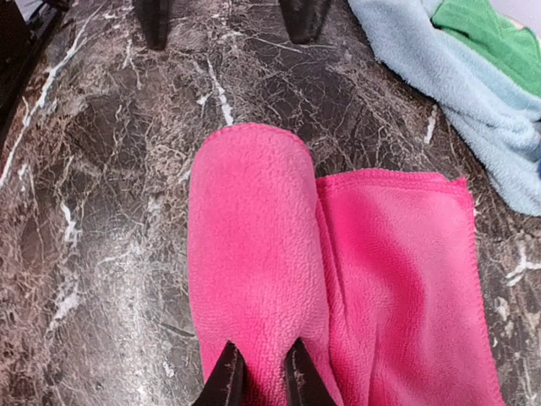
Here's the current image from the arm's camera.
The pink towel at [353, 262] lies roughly 0.061 m from the fingertips.
